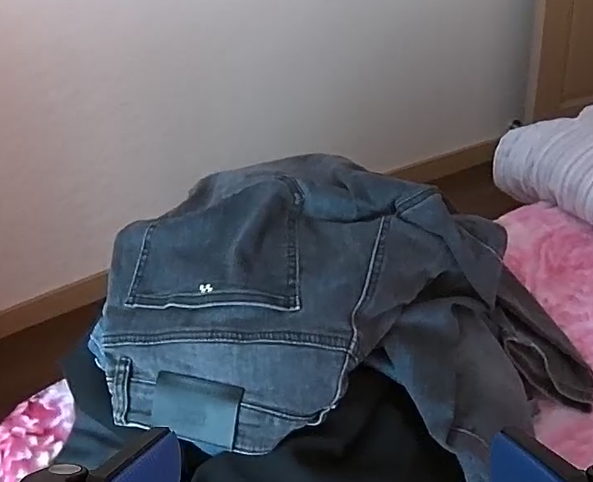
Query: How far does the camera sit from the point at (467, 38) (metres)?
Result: Maybe 1.74 metres.
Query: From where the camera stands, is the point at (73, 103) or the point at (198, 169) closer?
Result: Looks like the point at (73, 103).
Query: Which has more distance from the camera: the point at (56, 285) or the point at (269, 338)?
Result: I'd go with the point at (56, 285).
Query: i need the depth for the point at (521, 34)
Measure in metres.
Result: Approximately 1.83 metres.
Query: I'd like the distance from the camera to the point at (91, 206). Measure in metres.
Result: Looks like 1.43 metres.
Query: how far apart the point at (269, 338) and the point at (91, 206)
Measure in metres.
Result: Looks like 1.10 metres.
